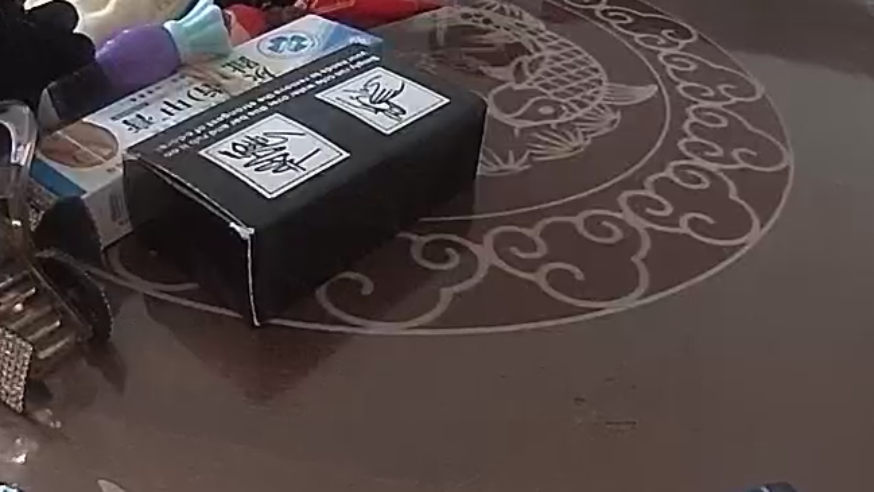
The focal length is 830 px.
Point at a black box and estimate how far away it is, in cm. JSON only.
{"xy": [286, 182], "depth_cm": 21.9}
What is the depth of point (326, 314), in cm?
22.9
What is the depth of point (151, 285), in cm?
23.6
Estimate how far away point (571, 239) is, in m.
0.261
